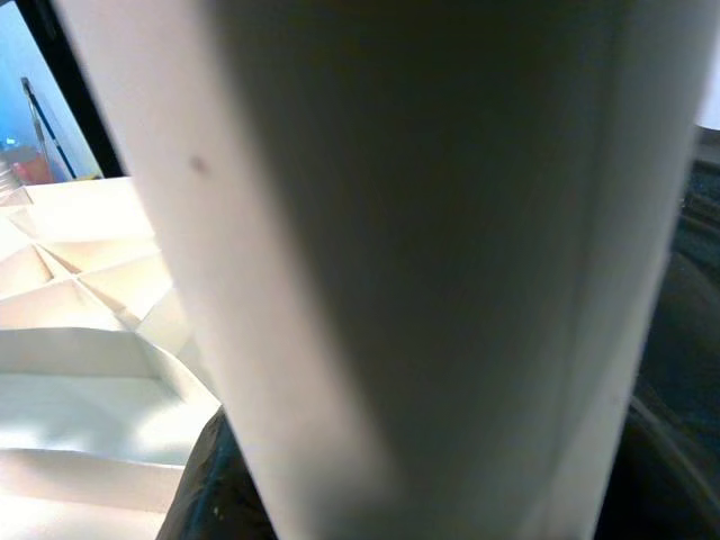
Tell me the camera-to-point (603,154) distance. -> around 8.4cm
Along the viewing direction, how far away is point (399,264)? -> around 4.6cm
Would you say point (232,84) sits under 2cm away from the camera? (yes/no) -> no
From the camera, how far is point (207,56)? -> around 4.3cm
